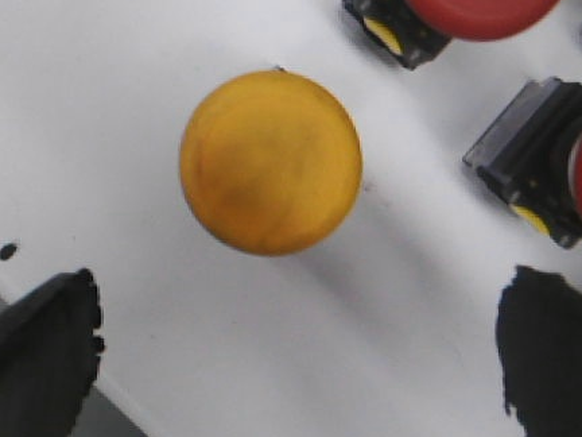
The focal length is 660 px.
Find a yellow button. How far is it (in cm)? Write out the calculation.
Pixel: (270, 154)
Opposite edges: (271, 70), (271, 254)
Span in pixels = 254 - 70 = 184 px
Physical span ≈ 3.8 cm
Depth = focal length · physical span / span in pixels = 660 · 3.8 / 184 = 13.6 cm
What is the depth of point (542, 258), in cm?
21.9
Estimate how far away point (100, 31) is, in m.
0.203
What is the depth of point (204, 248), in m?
0.211
